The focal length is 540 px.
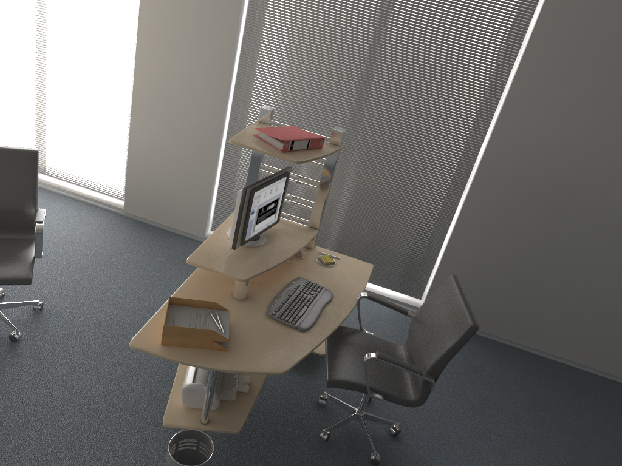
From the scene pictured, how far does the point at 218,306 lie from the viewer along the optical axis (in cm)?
269

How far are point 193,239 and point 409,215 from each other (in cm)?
191

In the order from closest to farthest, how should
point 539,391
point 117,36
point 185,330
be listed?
point 185,330 < point 539,391 < point 117,36

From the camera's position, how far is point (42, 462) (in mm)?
2637

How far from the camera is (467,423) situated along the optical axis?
356cm

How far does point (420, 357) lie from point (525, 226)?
5.59 ft

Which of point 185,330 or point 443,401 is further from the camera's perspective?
point 443,401

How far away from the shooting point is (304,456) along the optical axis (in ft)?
9.92

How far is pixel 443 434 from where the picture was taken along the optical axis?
3.42 meters

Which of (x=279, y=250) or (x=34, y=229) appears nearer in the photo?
(x=279, y=250)

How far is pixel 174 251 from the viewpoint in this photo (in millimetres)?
4563

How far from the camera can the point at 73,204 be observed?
487 cm

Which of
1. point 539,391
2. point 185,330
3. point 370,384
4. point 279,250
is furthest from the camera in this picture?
point 539,391

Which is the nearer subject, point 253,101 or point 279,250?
point 279,250

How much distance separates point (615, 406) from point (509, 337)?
89cm

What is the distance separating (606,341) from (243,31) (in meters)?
3.76

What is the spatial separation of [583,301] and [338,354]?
2.31 meters

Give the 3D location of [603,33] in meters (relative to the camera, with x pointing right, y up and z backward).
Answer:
(1.88, 1.28, -3.45)

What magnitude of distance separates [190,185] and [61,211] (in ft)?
3.85

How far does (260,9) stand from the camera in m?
3.97

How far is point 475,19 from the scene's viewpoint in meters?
3.66

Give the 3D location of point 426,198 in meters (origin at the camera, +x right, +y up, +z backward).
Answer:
(0.91, 0.27, -4.25)

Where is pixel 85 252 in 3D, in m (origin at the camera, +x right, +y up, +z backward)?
(-1.78, -0.15, -4.27)
